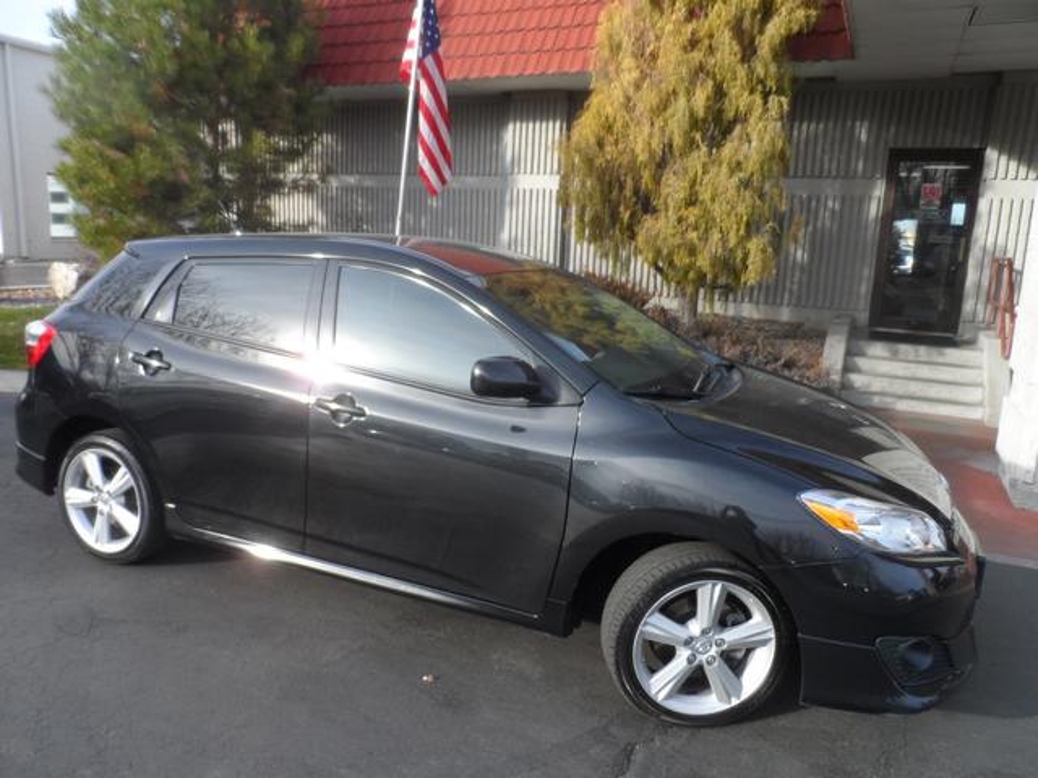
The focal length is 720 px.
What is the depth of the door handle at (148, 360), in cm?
294.1
